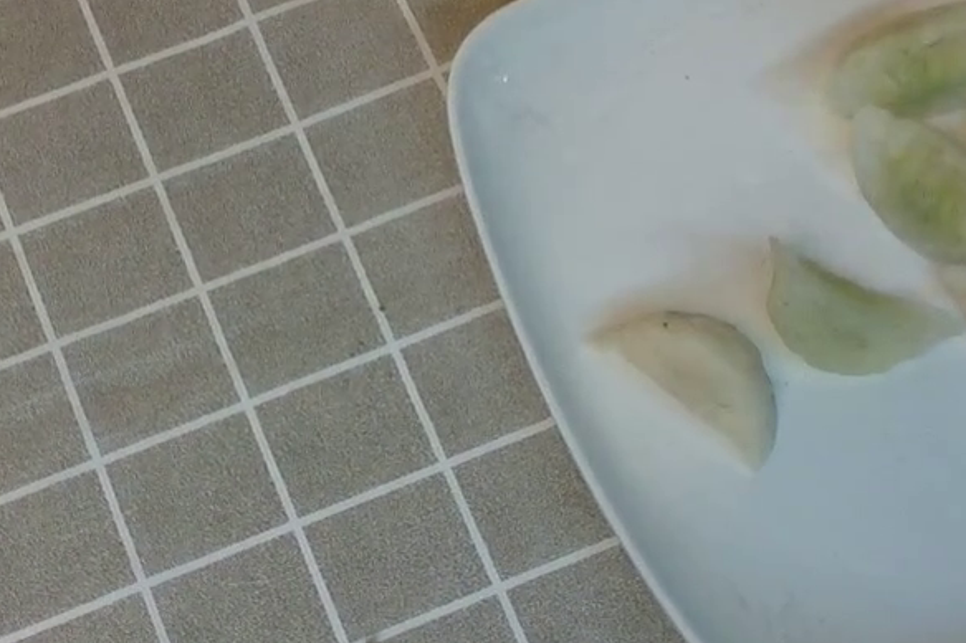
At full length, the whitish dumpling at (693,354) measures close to 4.8 cm.
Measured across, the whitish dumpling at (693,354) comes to 2.6 cm.
